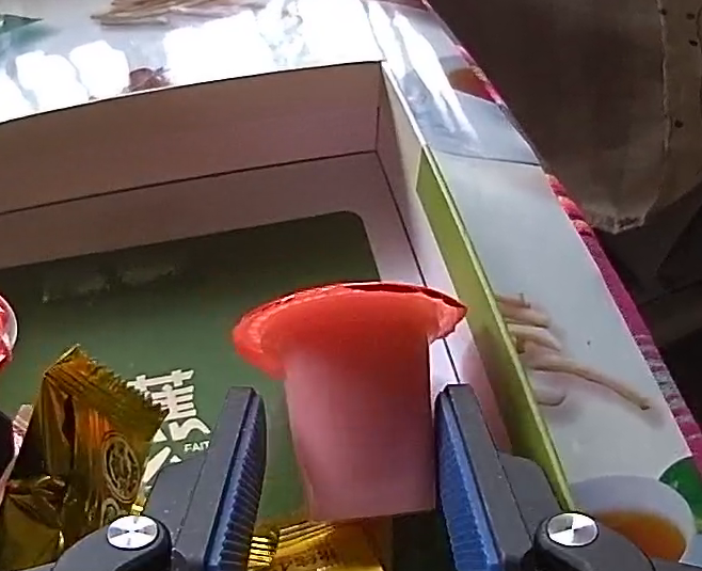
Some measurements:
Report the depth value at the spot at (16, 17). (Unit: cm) 26.4
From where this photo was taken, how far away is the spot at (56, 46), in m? 0.246
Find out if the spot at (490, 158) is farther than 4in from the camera Yes
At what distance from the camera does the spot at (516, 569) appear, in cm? 7.4
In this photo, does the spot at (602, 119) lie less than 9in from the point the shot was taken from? No
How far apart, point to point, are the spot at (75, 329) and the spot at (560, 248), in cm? 13.7
